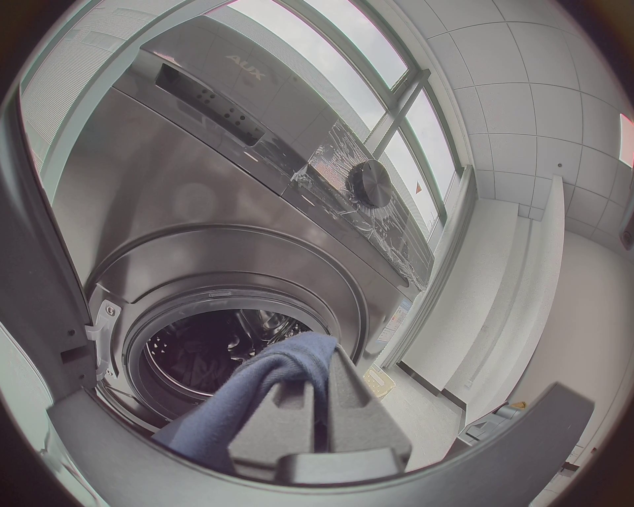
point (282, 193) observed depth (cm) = 15
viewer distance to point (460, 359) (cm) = 146
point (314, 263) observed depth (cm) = 20
